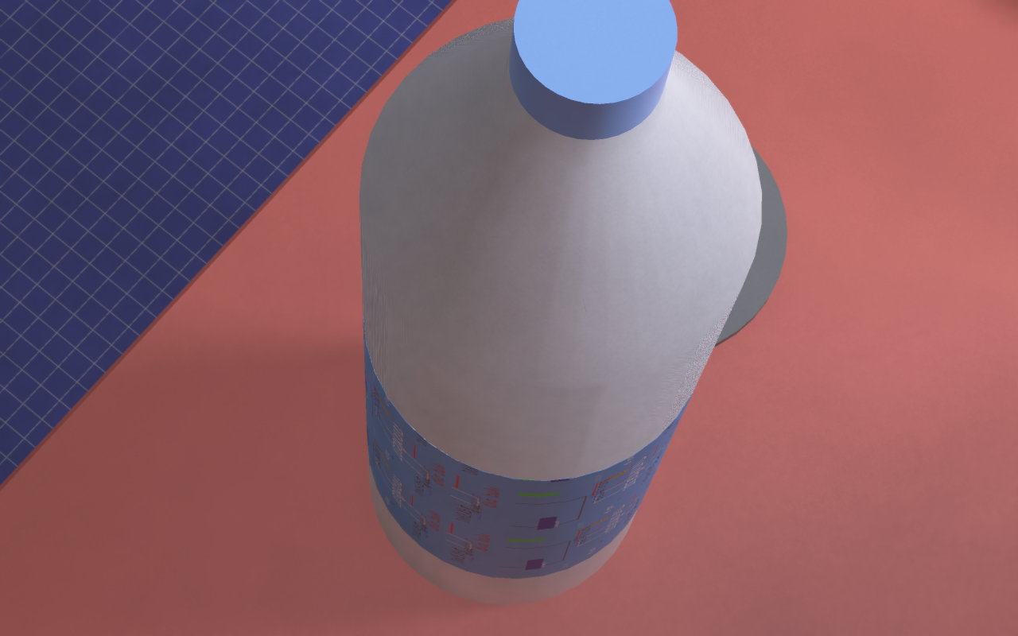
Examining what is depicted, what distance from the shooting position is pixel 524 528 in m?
0.560

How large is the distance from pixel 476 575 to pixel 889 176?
0.686 ft

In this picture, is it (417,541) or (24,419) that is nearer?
(417,541)

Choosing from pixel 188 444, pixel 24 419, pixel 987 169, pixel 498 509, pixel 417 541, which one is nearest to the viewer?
pixel 498 509

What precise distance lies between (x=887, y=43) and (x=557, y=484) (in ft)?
0.925

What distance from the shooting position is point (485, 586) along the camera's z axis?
635 millimetres

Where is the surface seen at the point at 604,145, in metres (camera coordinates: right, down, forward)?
(0.018, -0.032, 0.393)

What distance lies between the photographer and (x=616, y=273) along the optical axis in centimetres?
41.9

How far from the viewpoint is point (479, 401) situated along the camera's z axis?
1.514ft

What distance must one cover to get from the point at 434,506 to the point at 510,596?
88 millimetres

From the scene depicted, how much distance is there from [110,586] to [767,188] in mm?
254

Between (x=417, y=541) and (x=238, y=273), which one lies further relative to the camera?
(x=238, y=273)

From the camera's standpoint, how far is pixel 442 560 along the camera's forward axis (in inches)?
24.46

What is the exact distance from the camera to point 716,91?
0.459 meters

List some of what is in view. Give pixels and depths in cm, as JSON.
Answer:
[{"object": "bottle", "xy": [542, 287], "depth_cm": 42.1}]

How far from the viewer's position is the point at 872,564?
0.670 m

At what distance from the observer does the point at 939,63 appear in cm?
73.0

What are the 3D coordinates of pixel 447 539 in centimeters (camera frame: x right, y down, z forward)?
(-1.8, 6.3, 59.4)
